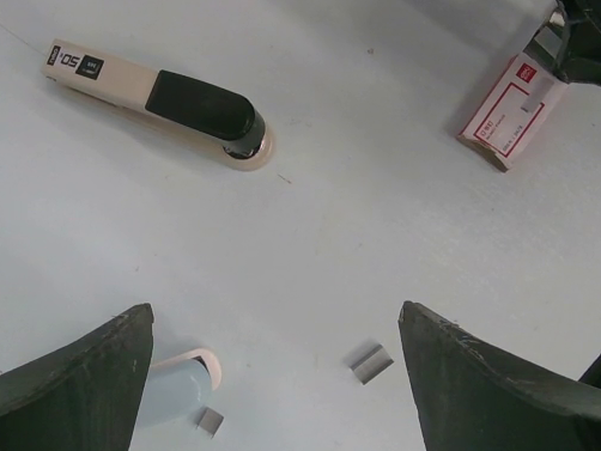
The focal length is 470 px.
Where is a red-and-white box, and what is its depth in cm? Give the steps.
Location: (528, 92)
Opposite edges: (482, 155), (544, 68)
Apparent span = √((544 − 482)² + (155 − 68)²) = 107 px
Physical span ≈ 6.5 cm
Depth = focal length × physical span ÷ apparent span = 470 × 6.5 ÷ 107 = 28.6 cm
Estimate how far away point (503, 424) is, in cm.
8.0
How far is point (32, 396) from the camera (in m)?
0.081
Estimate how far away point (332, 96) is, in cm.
30.2
